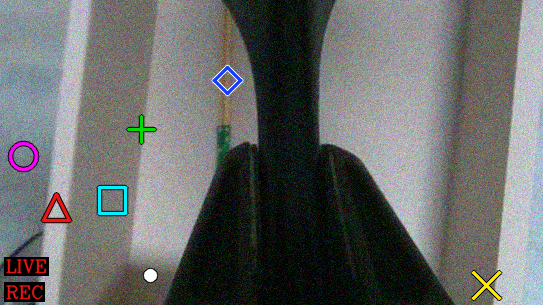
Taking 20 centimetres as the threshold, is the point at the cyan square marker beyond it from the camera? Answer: yes
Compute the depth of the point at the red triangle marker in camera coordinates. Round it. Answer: approximately 37 centimetres
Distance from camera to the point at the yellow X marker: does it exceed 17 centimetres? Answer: yes
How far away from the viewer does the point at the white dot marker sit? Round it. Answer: approximately 48 centimetres
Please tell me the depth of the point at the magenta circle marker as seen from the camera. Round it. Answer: approximately 87 centimetres
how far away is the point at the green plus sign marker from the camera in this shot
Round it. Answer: approximately 48 centimetres
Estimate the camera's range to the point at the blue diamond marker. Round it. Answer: approximately 49 centimetres
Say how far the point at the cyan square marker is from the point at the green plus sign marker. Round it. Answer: approximately 9 centimetres
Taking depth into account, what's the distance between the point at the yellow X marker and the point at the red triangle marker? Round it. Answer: approximately 34 centimetres
